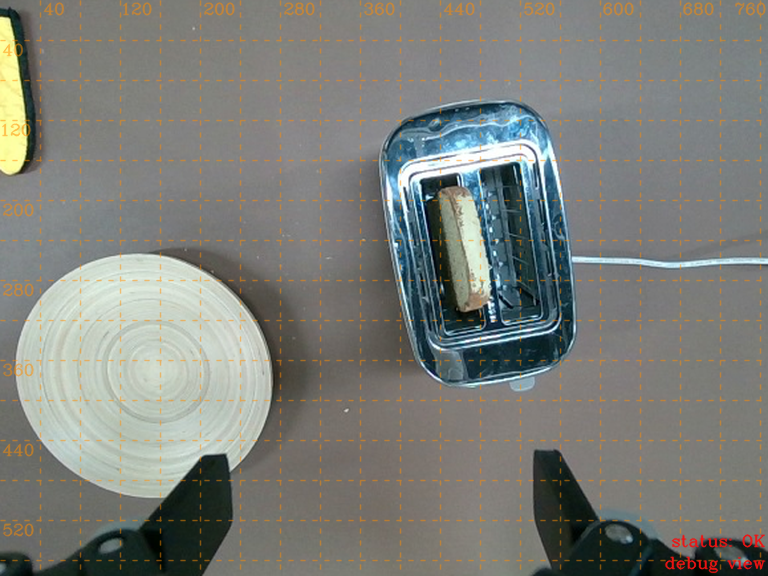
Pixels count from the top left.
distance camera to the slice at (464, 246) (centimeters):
41.2
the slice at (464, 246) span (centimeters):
10.1
